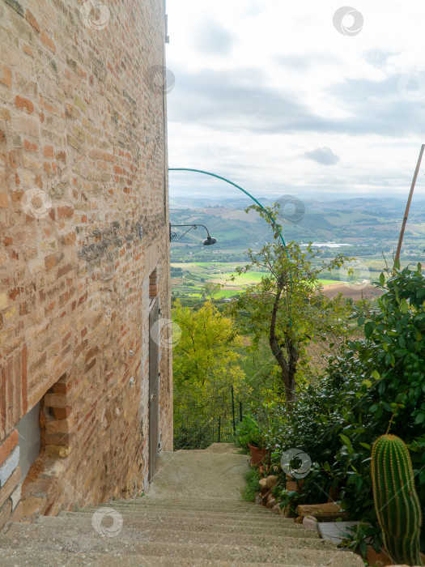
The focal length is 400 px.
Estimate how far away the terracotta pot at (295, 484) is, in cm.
358.8
